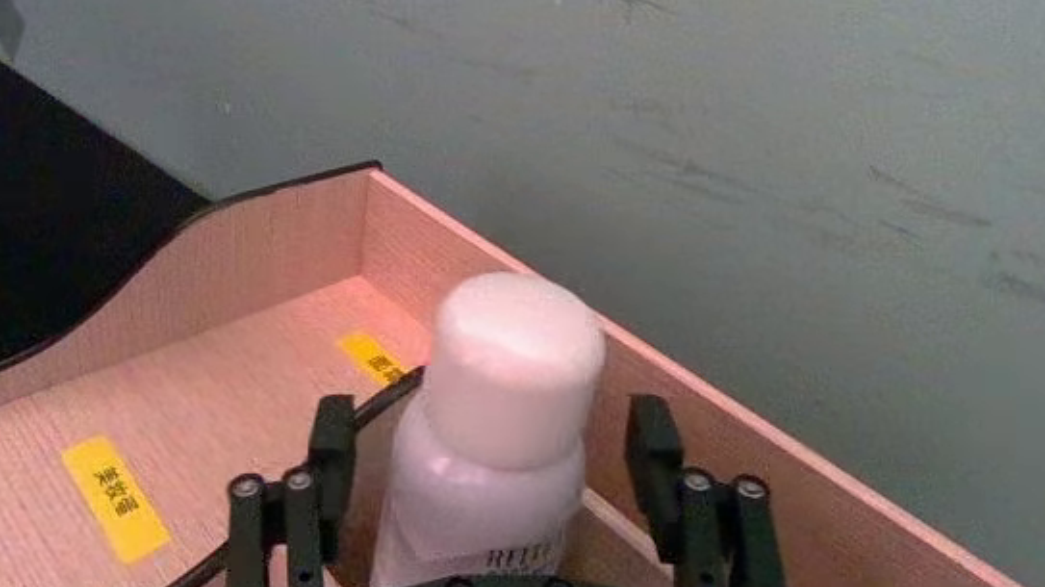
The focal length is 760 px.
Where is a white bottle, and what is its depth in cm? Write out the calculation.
Position in the image: (485, 487)
Opposite edges: (398, 424), (584, 456)
Size in pixels = sqrt((584 - 398)**2 + (456 - 424)**2) = 189 px
Physical size ~ 4.1 cm
Distance = focal length * physical size / size in pixels = 760 * 4.1 / 189 = 16.5 cm
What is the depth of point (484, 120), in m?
0.375
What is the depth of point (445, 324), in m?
0.157
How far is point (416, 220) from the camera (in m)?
0.311
